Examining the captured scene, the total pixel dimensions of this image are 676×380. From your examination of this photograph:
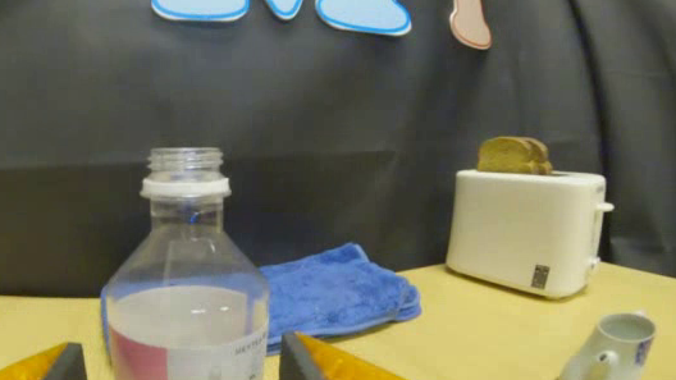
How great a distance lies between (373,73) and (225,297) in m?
0.521

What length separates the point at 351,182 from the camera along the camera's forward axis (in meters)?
0.588

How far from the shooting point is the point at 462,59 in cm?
70.7

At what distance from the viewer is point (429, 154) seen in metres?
0.667

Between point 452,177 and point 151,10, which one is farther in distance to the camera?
point 452,177

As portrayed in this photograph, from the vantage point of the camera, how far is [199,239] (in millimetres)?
142

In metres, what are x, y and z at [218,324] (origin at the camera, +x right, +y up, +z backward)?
(-0.038, -0.054, -0.131)

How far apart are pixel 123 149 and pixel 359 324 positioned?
351 millimetres

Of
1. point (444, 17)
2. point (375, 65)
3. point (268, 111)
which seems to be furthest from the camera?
point (444, 17)

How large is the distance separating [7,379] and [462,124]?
0.734 metres

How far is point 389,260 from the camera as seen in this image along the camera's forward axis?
0.651 meters

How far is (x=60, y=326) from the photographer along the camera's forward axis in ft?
1.134

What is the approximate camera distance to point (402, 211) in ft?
2.129

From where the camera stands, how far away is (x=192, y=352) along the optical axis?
125 mm

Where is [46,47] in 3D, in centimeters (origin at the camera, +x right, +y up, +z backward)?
(-32.2, 19.3, -35.6)

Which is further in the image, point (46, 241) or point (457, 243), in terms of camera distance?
point (457, 243)

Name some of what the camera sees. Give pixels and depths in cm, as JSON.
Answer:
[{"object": "bottle", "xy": [187, 342], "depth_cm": 12.5}]

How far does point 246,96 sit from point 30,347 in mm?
415
